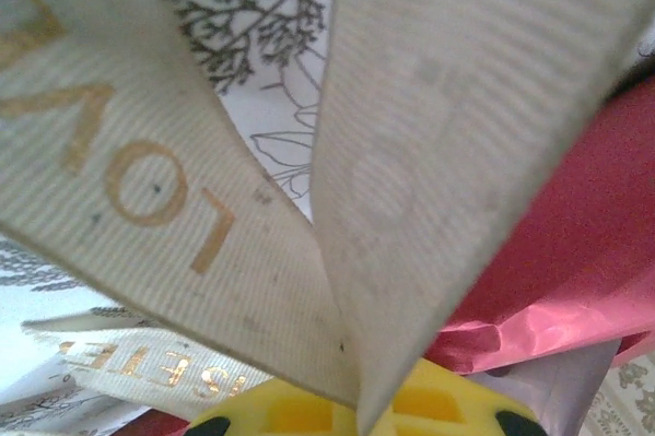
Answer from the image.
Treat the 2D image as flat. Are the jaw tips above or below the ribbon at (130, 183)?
below

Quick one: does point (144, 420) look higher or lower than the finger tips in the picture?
lower

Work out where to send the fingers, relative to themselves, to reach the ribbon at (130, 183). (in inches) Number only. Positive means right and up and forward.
[-1.0, +2.2, -1.1]

